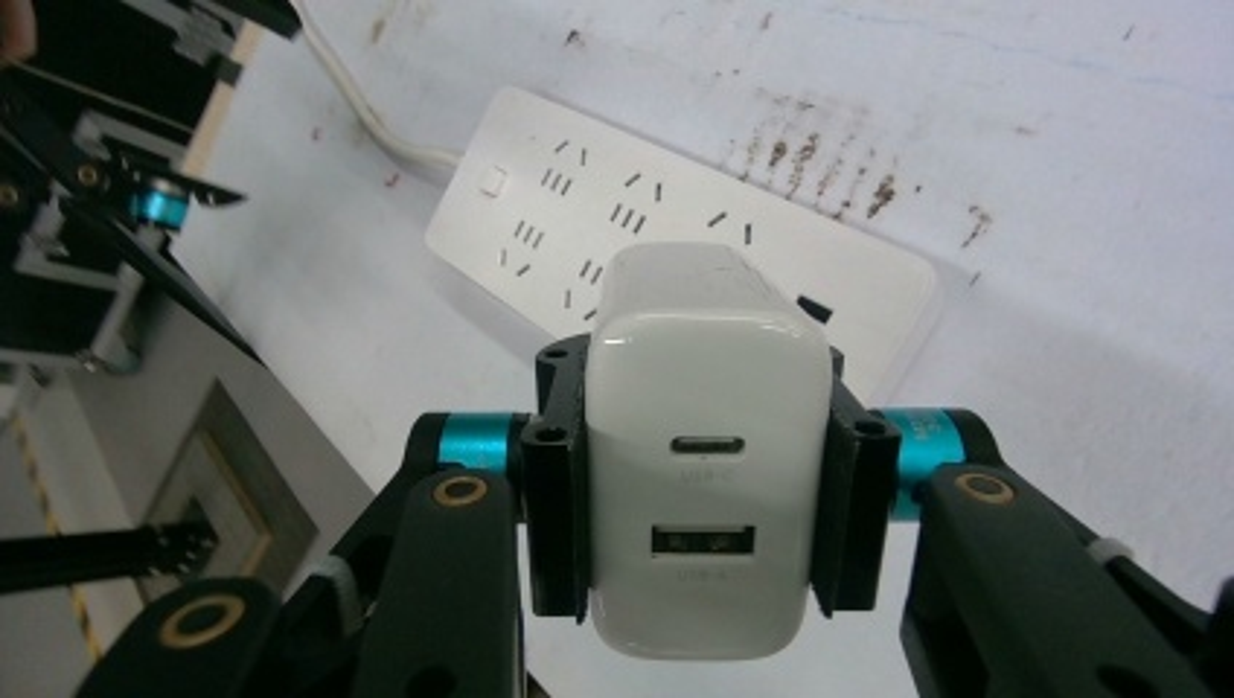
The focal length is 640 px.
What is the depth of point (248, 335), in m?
0.422
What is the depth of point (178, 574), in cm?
147.0
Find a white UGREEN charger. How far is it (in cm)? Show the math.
Location: (708, 356)
Opposite edges: (592, 452), (819, 452)
Size in pixels = 819 - 592 = 227 px
Actual size ≈ 3.0 cm
Distance from the camera = focal length · actual size / size in pixels = 640 · 3.0 / 227 = 8.5 cm
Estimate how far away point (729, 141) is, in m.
0.263
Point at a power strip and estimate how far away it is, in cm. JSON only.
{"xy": [568, 190], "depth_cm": 26.5}
